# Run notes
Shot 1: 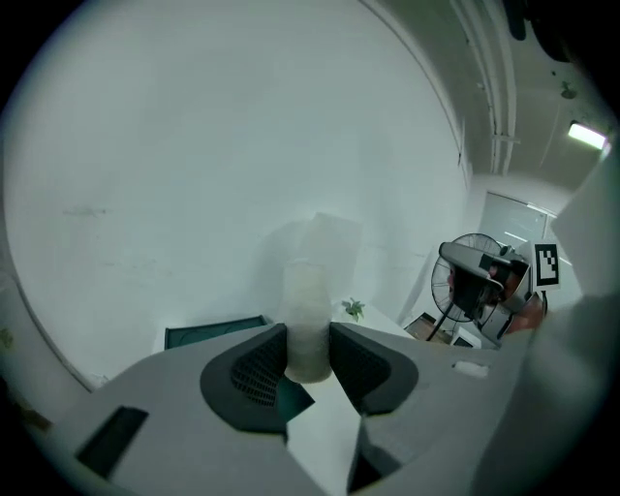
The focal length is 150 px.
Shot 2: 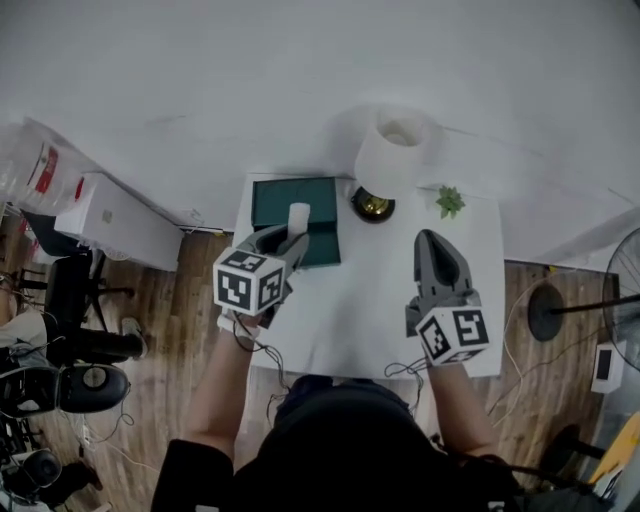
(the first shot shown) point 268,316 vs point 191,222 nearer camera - Point 191,222.
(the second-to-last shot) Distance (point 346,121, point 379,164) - 0.197 m.
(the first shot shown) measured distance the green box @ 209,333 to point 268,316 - 0.195 m.
